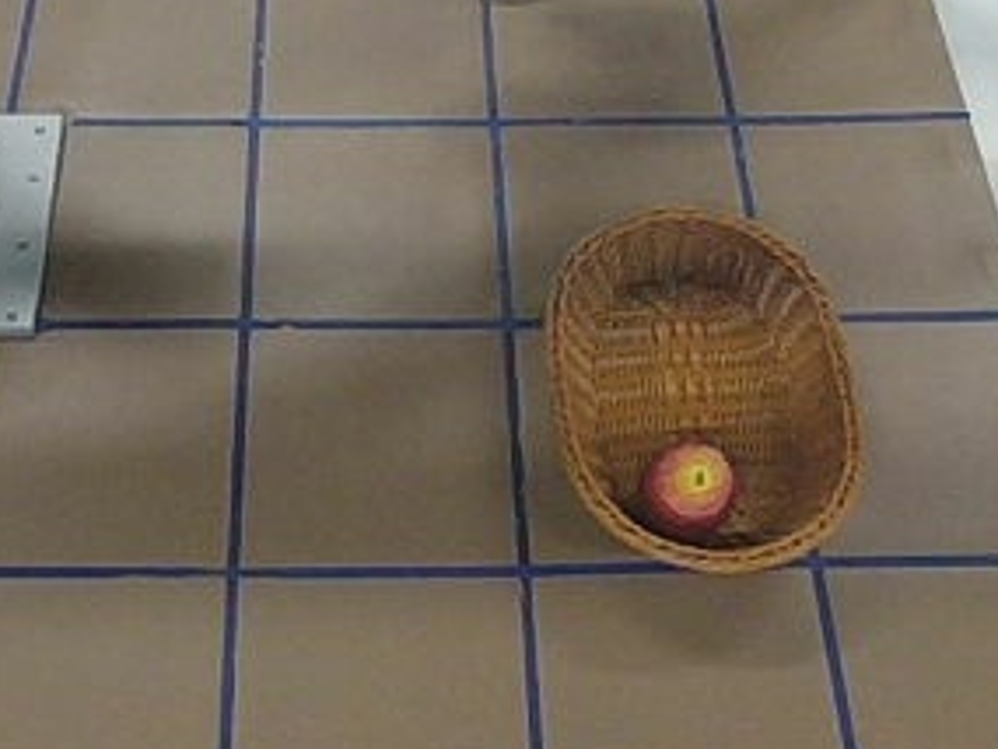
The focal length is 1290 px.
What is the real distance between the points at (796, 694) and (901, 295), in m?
0.403
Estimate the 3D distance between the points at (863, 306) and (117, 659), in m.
0.731
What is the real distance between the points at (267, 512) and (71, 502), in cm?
16.7
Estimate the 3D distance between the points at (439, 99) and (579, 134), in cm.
14.6
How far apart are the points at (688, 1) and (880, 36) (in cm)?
20.1
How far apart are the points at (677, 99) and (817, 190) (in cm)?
16.8
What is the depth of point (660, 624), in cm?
103.4
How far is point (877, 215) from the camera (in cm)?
123.1
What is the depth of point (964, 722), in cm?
99.6
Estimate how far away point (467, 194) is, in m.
1.253
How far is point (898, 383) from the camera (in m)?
1.146
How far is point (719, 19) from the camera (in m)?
1.361
